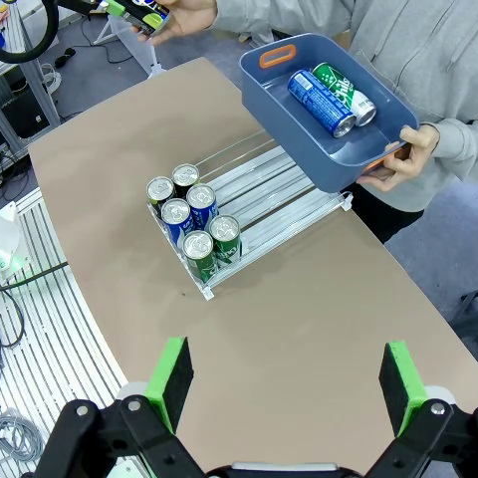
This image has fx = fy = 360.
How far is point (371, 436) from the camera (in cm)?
60.2
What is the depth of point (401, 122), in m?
0.564
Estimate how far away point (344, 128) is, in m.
0.579
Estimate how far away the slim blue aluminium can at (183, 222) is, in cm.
61.3
